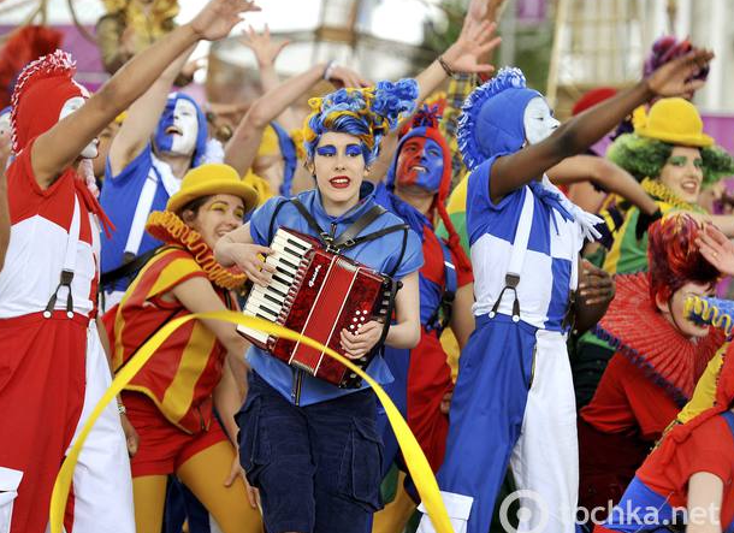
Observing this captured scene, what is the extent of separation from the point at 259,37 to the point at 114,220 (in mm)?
2588

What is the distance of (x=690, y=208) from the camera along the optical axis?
48.6 feet

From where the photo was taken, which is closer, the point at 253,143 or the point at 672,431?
the point at 672,431

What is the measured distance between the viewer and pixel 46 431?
9.98 m

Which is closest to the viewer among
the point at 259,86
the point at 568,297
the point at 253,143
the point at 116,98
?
the point at 116,98

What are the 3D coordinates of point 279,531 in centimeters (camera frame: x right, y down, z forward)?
(-30, 92, 961)

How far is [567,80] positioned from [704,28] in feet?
60.3

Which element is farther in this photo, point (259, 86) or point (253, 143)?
point (259, 86)

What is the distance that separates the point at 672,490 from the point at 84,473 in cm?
212

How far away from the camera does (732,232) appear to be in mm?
13733

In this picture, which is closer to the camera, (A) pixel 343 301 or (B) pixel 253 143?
(A) pixel 343 301

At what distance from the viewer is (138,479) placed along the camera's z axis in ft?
38.1

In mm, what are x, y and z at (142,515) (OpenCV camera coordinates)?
(-943, 1047, 11612)

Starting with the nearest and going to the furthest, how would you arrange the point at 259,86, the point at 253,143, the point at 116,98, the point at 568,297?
the point at 116,98, the point at 568,297, the point at 253,143, the point at 259,86

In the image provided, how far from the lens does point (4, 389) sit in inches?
392

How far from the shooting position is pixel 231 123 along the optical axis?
1878cm

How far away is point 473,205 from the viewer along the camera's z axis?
1163cm

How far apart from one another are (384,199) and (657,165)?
2.89m

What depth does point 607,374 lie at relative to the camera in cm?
1295

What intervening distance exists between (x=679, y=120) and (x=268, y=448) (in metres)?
5.78

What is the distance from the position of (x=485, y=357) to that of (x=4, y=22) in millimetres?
8748

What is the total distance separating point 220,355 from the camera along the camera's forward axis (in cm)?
1218

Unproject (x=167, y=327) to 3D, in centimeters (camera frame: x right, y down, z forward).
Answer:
(-77, 24, 1072)
